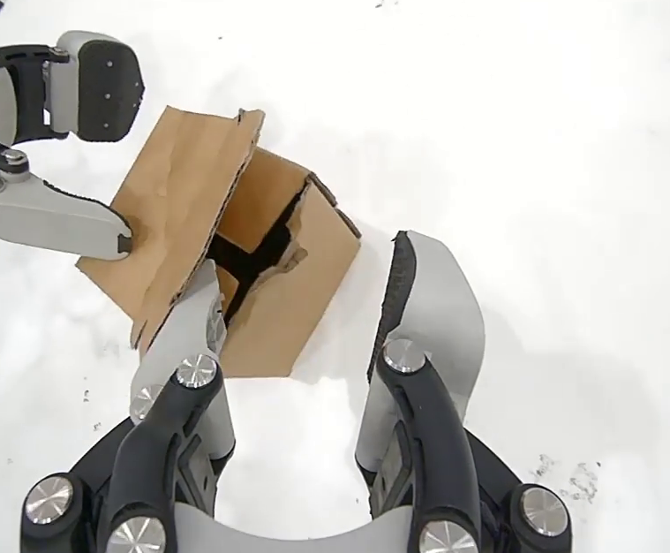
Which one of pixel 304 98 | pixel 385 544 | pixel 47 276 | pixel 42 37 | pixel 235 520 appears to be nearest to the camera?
pixel 385 544

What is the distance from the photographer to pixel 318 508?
203mm

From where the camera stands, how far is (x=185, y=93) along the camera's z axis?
0.285m

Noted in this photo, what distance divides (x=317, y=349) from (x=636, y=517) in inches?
5.98

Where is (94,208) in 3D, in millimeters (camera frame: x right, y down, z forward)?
(-92, -24, 151)

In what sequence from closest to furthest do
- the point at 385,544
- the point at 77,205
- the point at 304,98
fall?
the point at 385,544 → the point at 77,205 → the point at 304,98

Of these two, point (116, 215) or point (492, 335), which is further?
point (492, 335)

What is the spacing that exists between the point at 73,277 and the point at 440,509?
294mm

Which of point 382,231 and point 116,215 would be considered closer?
point 116,215

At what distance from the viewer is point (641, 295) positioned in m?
0.185

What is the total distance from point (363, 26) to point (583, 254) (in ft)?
0.598

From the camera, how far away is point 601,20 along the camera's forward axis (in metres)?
0.214

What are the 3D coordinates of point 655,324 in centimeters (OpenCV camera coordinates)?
(13.3, 2.1, 18.1)

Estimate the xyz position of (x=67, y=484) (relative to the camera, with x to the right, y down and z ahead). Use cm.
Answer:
(-4.8, 3.7, 7.2)

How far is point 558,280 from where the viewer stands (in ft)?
0.641

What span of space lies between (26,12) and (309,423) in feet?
1.495

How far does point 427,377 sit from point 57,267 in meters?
0.297

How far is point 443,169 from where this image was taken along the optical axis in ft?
0.728

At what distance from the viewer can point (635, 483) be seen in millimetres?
171

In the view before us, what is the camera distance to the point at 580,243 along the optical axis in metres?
0.196

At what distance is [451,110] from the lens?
0.227 meters

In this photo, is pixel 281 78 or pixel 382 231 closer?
pixel 382 231

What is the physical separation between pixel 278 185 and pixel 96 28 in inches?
11.86
